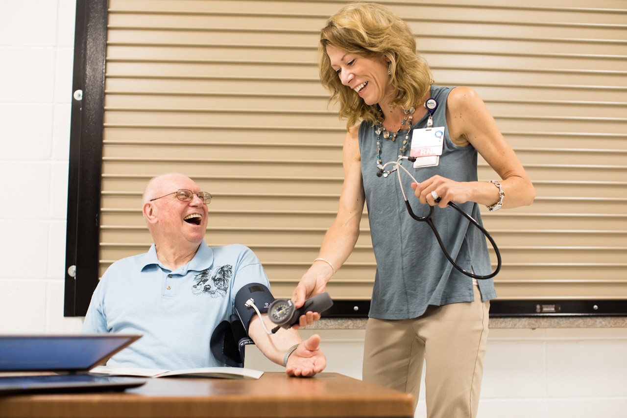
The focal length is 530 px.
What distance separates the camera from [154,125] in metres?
2.47

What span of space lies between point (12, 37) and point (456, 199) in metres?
2.22

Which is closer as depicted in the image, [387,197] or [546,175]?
[387,197]

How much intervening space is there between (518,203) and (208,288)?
1.05 meters

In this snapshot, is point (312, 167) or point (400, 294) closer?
point (400, 294)

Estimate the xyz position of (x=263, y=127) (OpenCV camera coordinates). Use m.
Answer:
(-0.24, -0.39, 2.50)

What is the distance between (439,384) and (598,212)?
149 centimetres

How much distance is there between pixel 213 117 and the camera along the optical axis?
98.7 inches

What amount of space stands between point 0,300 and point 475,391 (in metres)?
2.08

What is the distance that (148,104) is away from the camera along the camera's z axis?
2492 mm

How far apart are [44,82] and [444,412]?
223cm

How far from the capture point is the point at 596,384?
2.52 m

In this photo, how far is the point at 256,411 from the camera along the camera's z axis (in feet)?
2.61

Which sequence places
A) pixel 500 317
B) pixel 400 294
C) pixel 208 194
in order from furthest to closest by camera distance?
pixel 500 317 > pixel 208 194 > pixel 400 294

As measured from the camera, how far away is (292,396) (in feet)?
2.66

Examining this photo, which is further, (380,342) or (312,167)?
(312,167)

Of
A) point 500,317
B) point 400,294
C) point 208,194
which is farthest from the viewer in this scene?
point 500,317

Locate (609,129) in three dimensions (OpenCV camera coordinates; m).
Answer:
(1.44, -0.39, 2.59)

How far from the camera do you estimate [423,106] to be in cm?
176

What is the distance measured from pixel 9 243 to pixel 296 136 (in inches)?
55.4

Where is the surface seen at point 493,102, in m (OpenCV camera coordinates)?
(0.87, -0.52, 2.56)

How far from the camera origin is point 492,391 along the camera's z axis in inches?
97.8

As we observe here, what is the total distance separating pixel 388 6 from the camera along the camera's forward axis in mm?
2568
